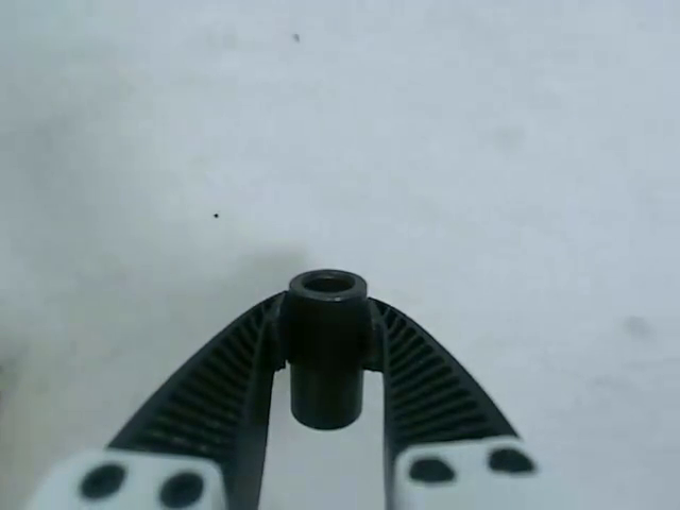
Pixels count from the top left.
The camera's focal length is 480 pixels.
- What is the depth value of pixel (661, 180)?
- around 142 mm
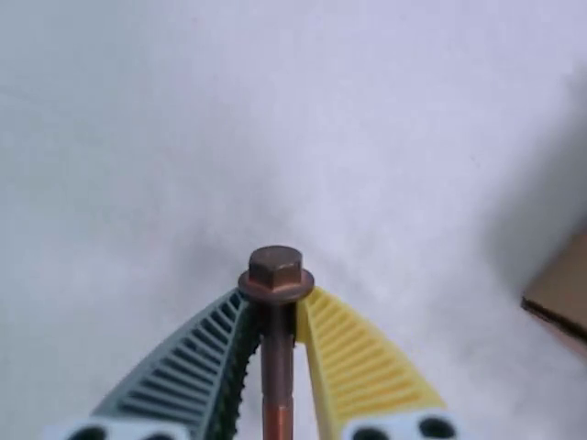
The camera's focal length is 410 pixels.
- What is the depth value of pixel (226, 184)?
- around 150 mm
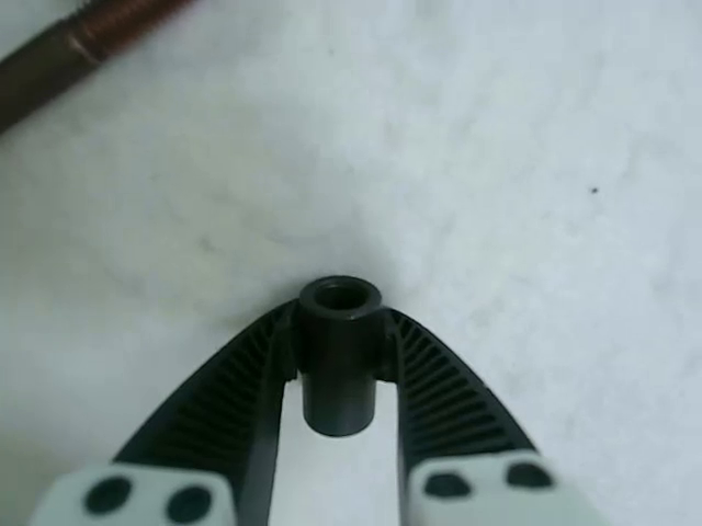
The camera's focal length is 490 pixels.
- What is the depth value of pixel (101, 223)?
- around 118 mm
